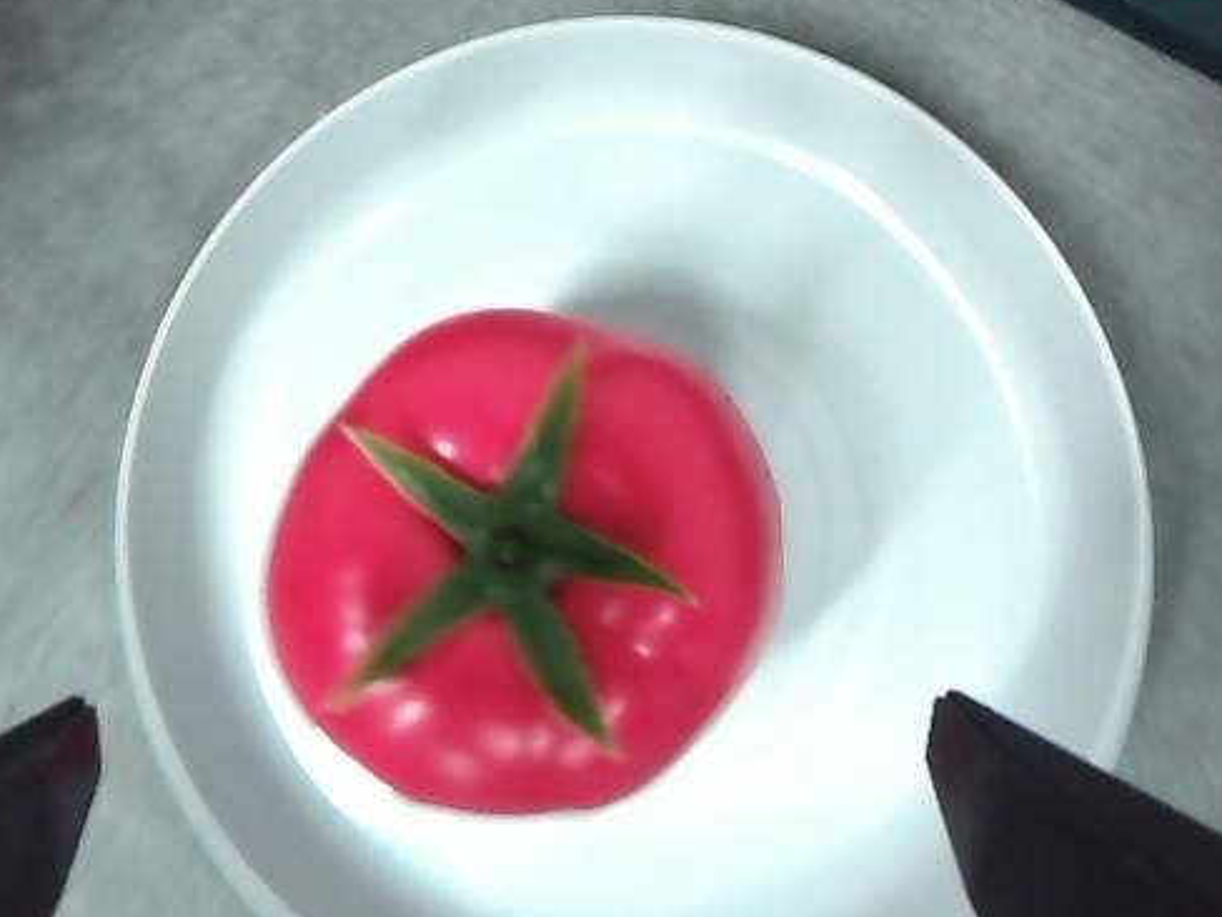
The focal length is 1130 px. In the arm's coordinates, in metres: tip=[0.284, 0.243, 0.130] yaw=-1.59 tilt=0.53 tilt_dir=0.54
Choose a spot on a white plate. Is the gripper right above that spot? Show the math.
White plate: pixel (712, 189)
Going straight down, the gripper lands at: (576, 700)
Gap right in the image ≈ 0.009 m
Gap up in the image ≈ 0.088 m
Image right, in the arm's axes = (cos(yaw), sin(yaw)) = (cos(-1.59), sin(-1.59)) = (-0.019, -1.000)
Image up, in the arm's axes = (-sin(yaw), cos(yaw)) = (1.000, -0.019)
Move = gap right · image right + gap up · image up = 0.009 · (-0.019, -1.000) + 0.088 · (1.000, -0.019) = (0.088, -0.011) m
Goal = tip + move = (0.284, 0.243) + (0.088, -0.011) = (0.372, 0.232) m
Distance to move = √(0.088² + (-0.011)²) = 0.089 m
Lined up (within 0.02 m)? 0.089 ≥ 0.02, so no
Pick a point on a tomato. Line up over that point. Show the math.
Tomato: pixel (524, 582)
Going straight down, the gripper lands at: (576, 700)
Gap right in the image ≈ -0.007 m
Gap up in the image ≈ 0.016 m
Image right, in the arm's axes = (cos(yaw), sin(yaw)) = (cos(-1.59), sin(-1.59)) = (-0.019, -1.000)
Image up, in the arm's axes = (-sin(yaw), cos(yaw)) = (1.000, -0.019)
Move = gap right · image right + gap up · image up = -0.007 · (-0.019, -1.000) + 0.016 · (1.000, -0.019) = (0.016, 0.007) m
Goal = tip + move = (0.284, 0.243) + (0.016, 0.007) = (0.300, 0.250) m
Distance to move = √(0.016² + 0.007²) = 0.017 m
Lined up before moving (within 0.02 m)? 0.017 < 0.02, so yes
